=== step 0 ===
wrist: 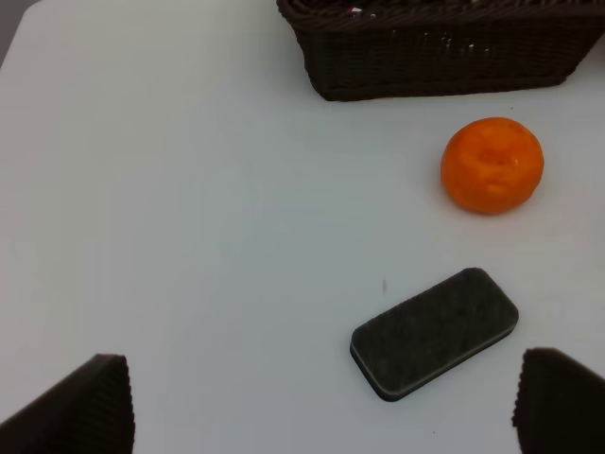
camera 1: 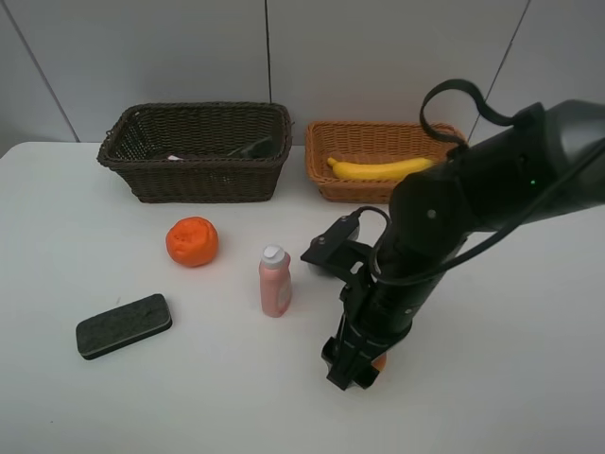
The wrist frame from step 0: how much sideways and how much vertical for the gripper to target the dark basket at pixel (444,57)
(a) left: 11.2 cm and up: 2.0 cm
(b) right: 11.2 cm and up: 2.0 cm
(b)
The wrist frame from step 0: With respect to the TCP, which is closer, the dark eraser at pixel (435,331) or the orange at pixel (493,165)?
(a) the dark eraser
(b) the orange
(a)
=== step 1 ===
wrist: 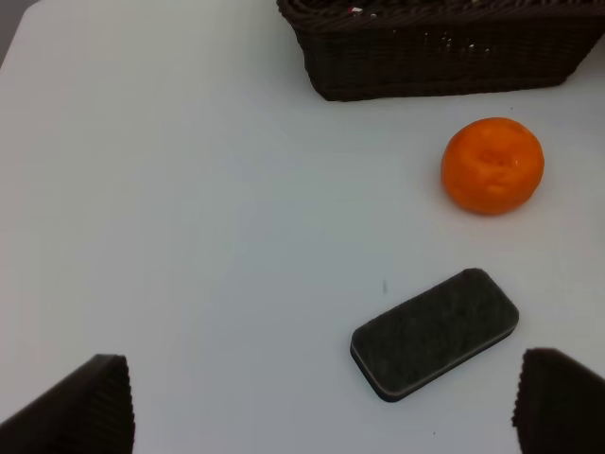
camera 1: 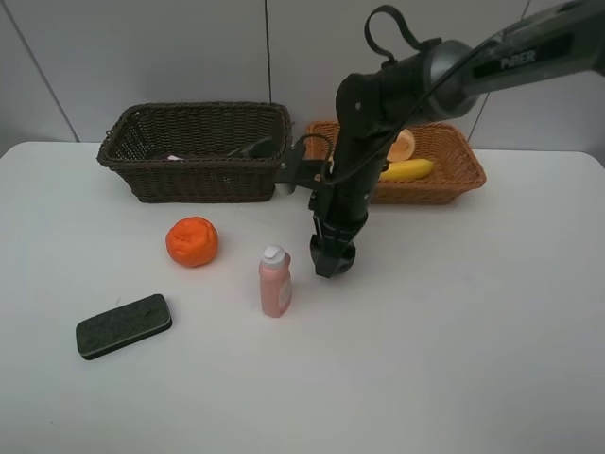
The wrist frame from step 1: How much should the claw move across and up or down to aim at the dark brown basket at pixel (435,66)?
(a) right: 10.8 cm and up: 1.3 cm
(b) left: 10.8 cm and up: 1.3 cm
(a)
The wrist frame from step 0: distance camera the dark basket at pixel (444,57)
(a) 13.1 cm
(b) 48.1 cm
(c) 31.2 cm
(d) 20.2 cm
(b)
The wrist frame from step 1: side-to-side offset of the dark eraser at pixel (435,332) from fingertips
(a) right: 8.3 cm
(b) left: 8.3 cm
(a)
